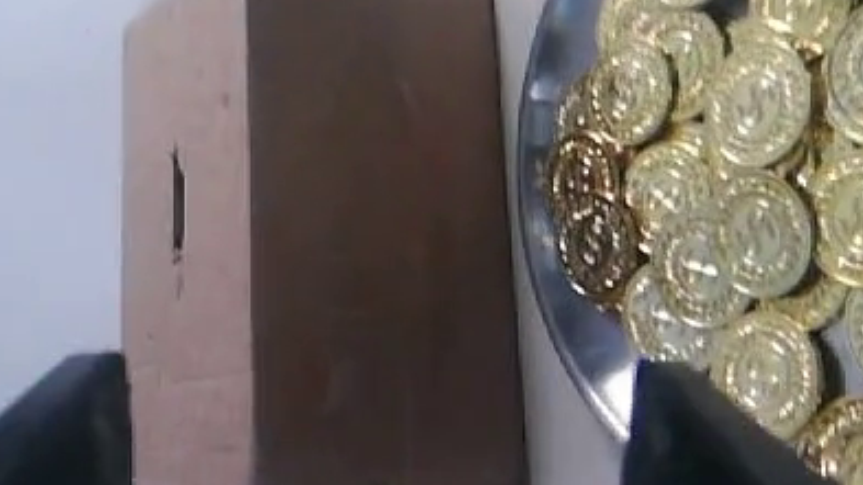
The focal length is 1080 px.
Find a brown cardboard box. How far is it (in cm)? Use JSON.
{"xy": [321, 343], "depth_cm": 34.9}
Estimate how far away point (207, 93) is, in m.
0.384
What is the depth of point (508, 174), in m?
0.405
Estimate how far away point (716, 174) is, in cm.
30.7
